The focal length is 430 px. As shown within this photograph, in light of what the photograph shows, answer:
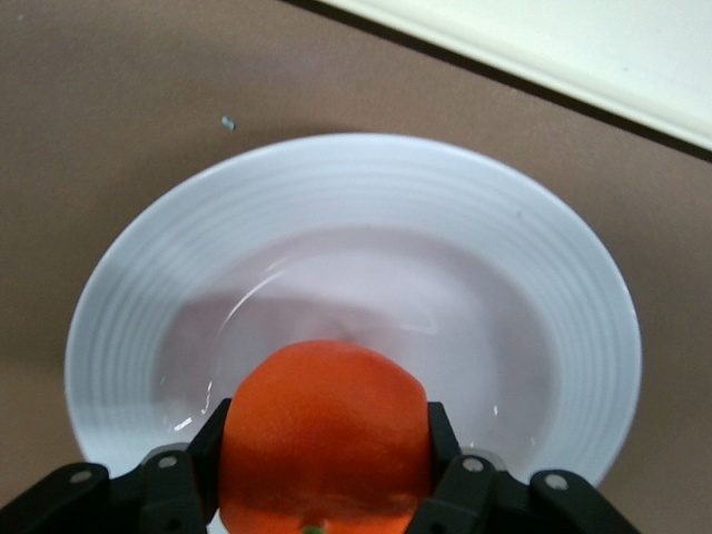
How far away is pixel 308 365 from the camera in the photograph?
0.135 metres

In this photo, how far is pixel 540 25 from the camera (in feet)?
0.460

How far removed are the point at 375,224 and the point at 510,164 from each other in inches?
2.22

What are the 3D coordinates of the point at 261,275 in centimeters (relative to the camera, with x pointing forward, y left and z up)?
(16.2, 3.7, -0.1)

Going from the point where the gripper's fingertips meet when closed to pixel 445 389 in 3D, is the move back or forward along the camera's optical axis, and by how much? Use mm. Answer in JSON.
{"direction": "forward", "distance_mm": 24}

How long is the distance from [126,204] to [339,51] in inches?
3.79

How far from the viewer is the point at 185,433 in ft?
0.594

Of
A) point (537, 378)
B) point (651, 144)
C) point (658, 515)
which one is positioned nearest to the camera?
point (651, 144)

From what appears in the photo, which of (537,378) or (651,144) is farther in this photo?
(537,378)

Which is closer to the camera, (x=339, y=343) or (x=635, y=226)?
(x=339, y=343)

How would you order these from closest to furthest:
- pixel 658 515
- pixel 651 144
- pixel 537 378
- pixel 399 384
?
pixel 399 384, pixel 651 144, pixel 537 378, pixel 658 515

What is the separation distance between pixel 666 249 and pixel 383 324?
12.0cm

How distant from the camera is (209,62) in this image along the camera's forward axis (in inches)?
5.67

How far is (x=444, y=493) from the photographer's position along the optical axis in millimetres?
100

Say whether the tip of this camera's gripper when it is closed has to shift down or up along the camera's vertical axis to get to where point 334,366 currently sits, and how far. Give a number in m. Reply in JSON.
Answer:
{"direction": "up", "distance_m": 0.033}

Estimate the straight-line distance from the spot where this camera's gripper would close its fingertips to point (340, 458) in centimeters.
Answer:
4.9

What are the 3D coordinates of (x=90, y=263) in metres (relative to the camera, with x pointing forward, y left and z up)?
(0.170, 0.107, 0.003)

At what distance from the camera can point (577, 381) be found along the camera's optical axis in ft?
0.568

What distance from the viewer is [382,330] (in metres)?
0.176

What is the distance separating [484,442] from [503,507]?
9.9cm

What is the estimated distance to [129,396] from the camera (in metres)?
0.165

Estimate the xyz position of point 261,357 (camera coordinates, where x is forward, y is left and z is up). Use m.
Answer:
(0.178, 0.040, -0.036)

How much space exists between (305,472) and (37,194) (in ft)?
0.462

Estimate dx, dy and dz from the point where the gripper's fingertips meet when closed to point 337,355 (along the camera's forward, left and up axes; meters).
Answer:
(-0.024, -0.003, 0.035)

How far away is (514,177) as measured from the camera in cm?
13.3

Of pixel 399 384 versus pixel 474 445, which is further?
pixel 474 445

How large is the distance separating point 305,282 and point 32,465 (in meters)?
0.172
